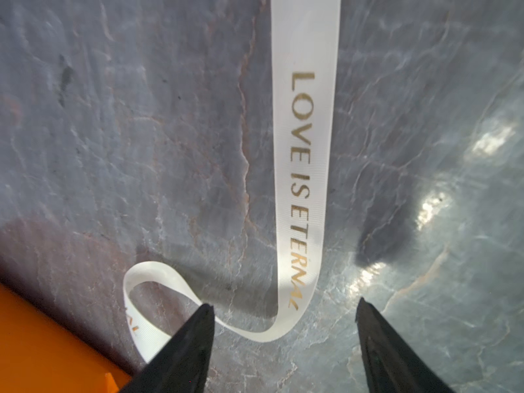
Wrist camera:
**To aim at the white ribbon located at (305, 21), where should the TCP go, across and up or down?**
0.9 centimeters to the right and 10.3 centimeters up.

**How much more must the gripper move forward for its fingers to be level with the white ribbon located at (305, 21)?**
That'd be 3.6 centimeters.

